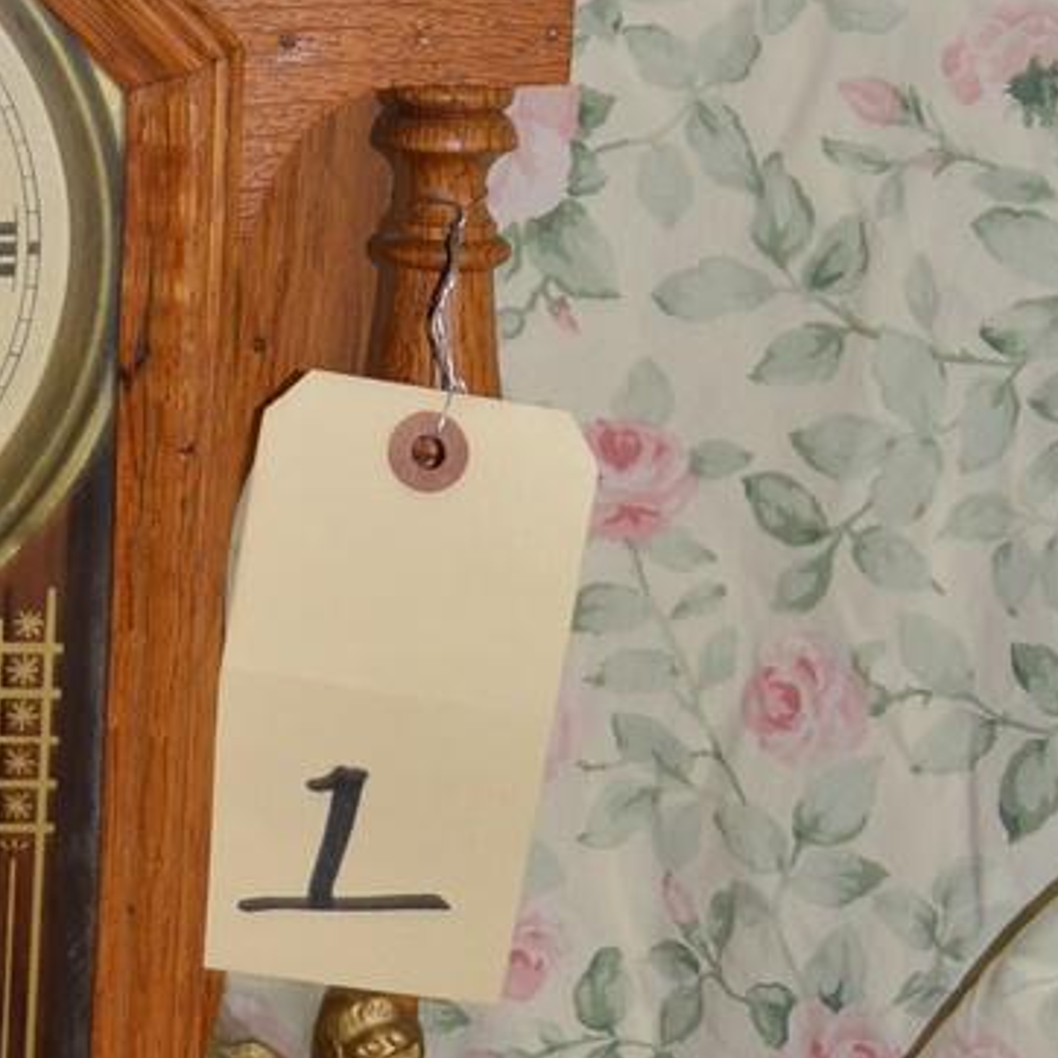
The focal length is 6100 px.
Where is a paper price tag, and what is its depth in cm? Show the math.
Pixel: (390, 682)
Edge pixels: (346, 980), (431, 393)
Size in pixels = √((431 - 346)² + (980 - 393)²) = 593 px
Real size ≈ 10.3 cm
Distance from the camera = focal length · real size / size in pixels = 6100 · 10.3 / 593 = 106.0 cm
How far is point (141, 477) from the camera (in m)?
1.03
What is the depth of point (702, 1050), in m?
1.21
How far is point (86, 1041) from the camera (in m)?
1.07
